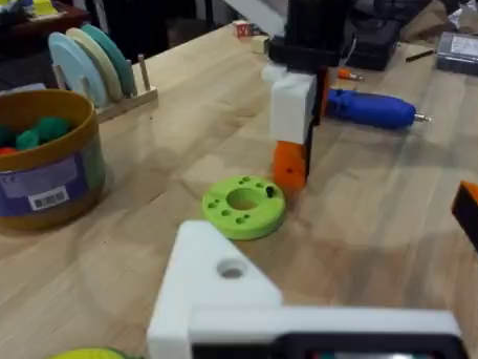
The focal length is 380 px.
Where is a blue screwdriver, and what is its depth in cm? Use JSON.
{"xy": [383, 111], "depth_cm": 56.4}
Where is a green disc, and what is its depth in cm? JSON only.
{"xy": [243, 201], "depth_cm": 42.7}
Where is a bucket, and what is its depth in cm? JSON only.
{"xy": [34, 187], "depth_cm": 35.5}
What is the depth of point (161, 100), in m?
0.65
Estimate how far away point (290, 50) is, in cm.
34.3
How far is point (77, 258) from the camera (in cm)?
36.6
